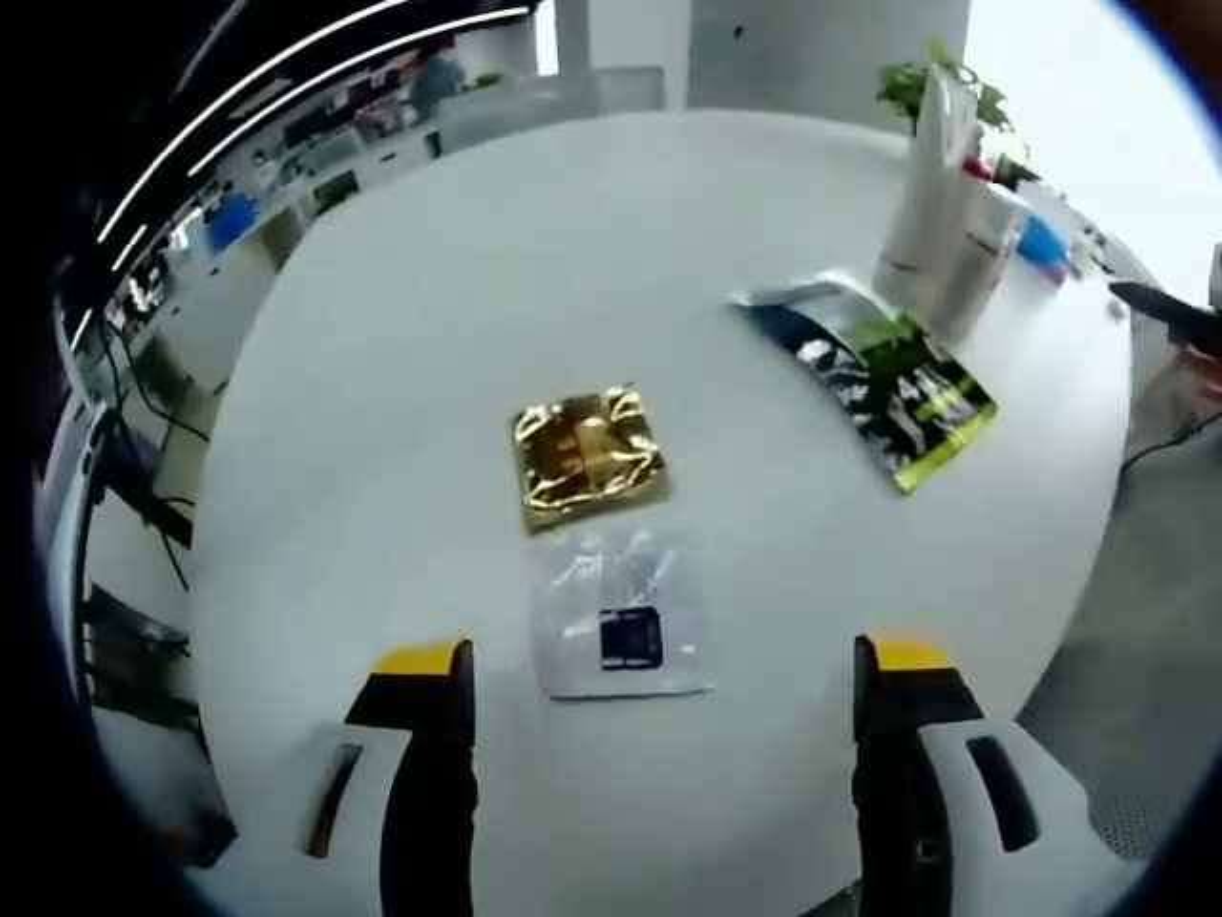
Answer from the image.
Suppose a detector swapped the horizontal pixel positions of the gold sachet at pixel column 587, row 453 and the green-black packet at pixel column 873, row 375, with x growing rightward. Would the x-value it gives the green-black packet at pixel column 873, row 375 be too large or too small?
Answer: Too small
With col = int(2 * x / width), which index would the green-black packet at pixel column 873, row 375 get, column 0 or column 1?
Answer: Column 1
